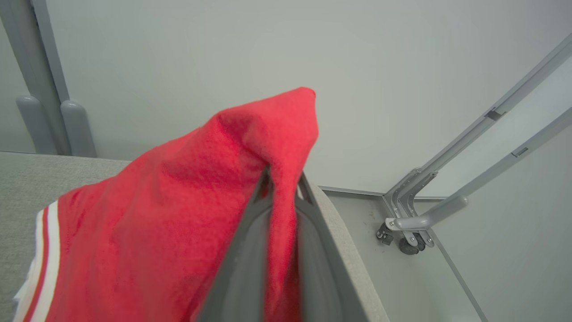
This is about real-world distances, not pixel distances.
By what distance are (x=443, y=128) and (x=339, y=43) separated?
0.45 metres

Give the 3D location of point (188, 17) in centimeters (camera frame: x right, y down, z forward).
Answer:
(-15.5, -22.5, 34.2)

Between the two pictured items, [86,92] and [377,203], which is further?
[377,203]

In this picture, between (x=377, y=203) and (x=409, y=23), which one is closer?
(x=409, y=23)

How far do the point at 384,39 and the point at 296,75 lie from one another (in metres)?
0.19

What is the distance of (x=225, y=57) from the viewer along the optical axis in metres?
0.40

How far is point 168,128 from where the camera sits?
48.4 centimetres

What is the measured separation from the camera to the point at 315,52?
1.401ft

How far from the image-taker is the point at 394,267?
685mm

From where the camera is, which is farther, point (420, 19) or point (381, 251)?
point (381, 251)

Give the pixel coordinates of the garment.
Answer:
[156, 214]

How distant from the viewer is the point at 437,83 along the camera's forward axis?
20.87 inches

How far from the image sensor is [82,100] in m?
0.40

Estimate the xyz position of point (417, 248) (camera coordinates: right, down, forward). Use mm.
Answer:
(440, 302, 715)

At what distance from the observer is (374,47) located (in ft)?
1.45

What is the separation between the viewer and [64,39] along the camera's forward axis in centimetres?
32.5

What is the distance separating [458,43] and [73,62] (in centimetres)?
75.3

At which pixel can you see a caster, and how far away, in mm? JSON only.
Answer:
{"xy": [407, 247], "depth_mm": 708}

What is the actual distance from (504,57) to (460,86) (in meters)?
0.11
